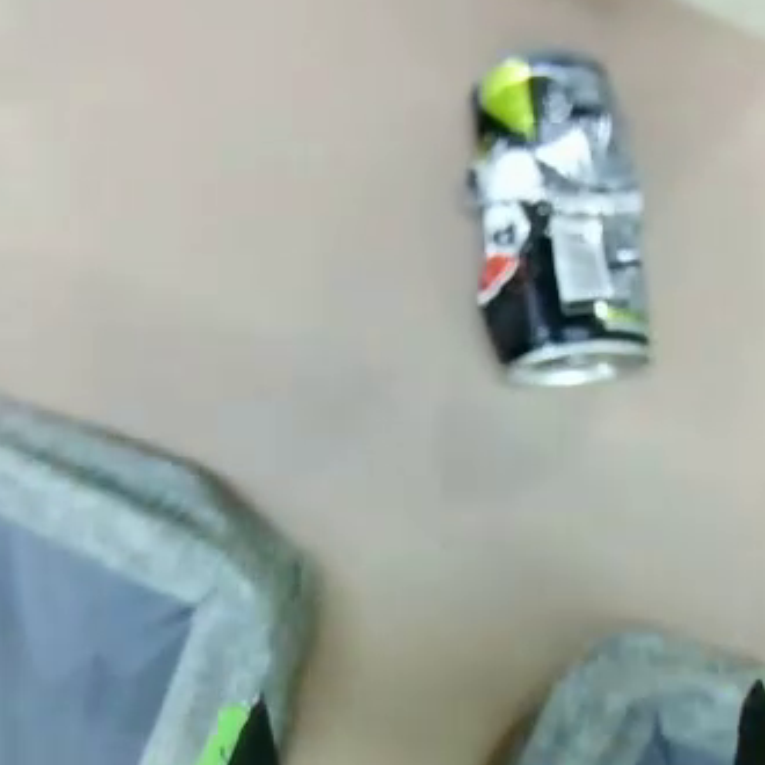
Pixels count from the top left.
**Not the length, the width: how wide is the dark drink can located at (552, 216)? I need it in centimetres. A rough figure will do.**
5 cm

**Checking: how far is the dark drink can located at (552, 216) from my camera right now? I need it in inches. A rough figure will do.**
10 in

